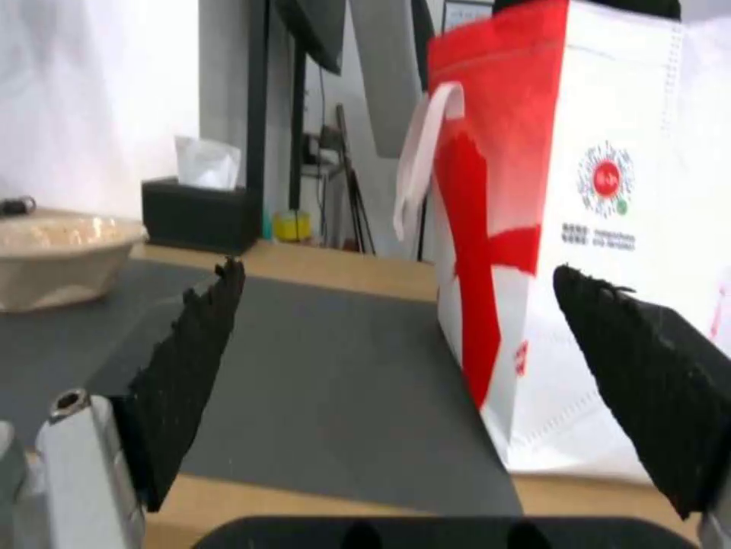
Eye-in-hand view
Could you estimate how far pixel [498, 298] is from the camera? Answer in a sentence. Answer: The estimated depth of pixel [498, 298] from the camera is 33.6 centimetres.
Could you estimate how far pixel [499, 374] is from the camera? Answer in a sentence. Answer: The estimated depth of pixel [499, 374] from the camera is 34.6 centimetres.
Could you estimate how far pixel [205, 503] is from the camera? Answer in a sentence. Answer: The estimated depth of pixel [205, 503] from the camera is 29.0 centimetres.
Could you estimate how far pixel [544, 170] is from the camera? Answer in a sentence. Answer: The estimated depth of pixel [544, 170] from the camera is 29.5 centimetres.
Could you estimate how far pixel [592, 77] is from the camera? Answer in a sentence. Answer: The estimated depth of pixel [592, 77] from the camera is 28.4 centimetres.
